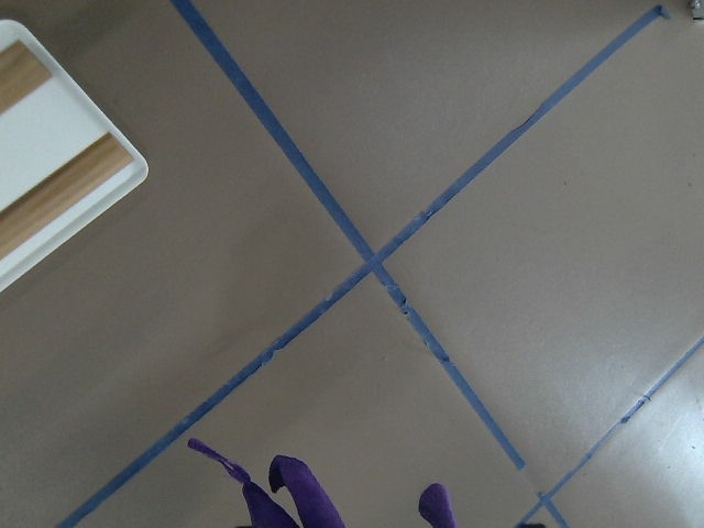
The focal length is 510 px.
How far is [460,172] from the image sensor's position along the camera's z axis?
16.31 inches

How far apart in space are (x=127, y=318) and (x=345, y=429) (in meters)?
0.207

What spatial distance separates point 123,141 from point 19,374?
162 millimetres

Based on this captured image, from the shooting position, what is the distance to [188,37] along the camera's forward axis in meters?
0.307

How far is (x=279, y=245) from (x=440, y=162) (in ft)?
0.470

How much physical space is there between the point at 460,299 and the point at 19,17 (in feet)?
1.204

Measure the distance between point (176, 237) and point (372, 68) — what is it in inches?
6.99

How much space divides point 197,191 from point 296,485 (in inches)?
7.52

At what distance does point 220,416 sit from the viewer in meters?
0.391

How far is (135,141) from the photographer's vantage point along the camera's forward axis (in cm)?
31.1

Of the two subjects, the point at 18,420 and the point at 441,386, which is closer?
the point at 18,420

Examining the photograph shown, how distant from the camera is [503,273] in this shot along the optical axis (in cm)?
46.6

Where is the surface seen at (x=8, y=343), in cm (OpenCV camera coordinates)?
(-21.3, 4.7, 31.5)

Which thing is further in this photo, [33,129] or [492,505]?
[492,505]

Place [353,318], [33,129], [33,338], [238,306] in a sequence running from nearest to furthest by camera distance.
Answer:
[33,129], [33,338], [238,306], [353,318]

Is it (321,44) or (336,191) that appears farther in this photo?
(336,191)

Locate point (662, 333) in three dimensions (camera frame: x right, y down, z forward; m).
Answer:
(0.362, 0.078, 0.597)

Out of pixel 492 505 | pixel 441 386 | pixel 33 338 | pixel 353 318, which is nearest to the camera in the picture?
pixel 33 338

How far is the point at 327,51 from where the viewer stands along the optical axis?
0.342m

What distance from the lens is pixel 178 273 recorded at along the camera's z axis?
345mm

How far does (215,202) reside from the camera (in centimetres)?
34.2

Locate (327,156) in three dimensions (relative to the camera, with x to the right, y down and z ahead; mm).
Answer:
(-18, -79, 364)

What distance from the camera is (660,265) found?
557mm
